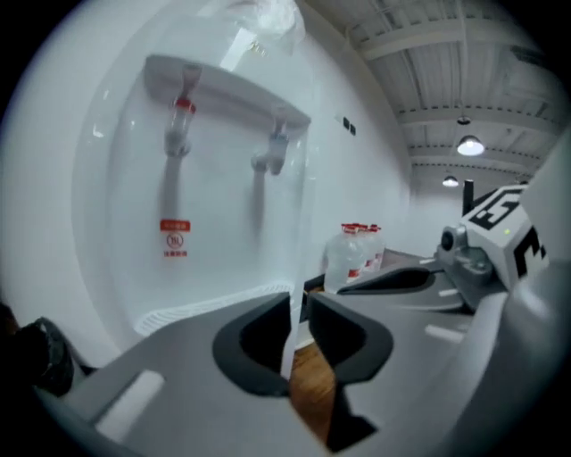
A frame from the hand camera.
From where this photo was taken, how far away is the dispenser at (224, 179)? (Use "not visible" if it's out of view.)
approx. 154 mm
Is the surface at (165, 175) nearer to the point the photo was taken from than the surface at (288, 266)? Write 1 for yes and 0 for no.
1
